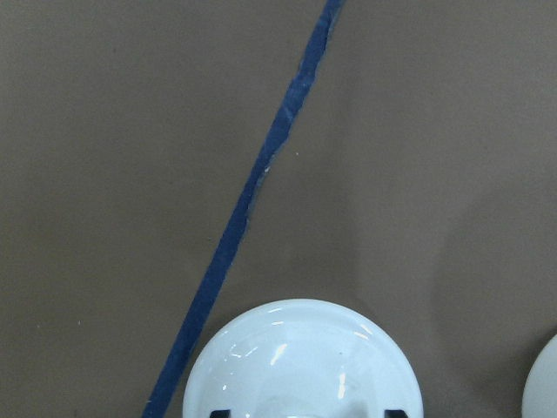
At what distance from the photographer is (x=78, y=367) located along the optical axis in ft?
0.638

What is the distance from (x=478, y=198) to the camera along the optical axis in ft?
0.605

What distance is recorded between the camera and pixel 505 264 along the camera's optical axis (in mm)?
185

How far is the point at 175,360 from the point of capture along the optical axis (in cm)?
19.3

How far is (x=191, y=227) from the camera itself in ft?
0.623

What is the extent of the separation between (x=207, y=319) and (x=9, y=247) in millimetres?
102

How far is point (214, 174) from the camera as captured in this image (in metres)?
0.189

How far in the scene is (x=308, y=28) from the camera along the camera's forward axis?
0.184 metres

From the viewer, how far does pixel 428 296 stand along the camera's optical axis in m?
0.187

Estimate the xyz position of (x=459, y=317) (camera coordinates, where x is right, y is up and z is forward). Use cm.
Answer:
(8.3, -4.9, 18.7)

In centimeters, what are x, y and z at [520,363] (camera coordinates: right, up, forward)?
(11.2, -7.1, 18.8)

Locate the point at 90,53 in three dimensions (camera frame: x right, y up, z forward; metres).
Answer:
(-0.088, 0.074, 0.188)

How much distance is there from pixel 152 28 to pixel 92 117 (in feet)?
0.163

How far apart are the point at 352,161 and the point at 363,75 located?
0.039 metres

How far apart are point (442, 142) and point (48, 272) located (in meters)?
0.195

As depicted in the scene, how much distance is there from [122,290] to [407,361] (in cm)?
13.5

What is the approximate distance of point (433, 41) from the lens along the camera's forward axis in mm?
182

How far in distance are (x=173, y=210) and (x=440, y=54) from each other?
0.141 meters
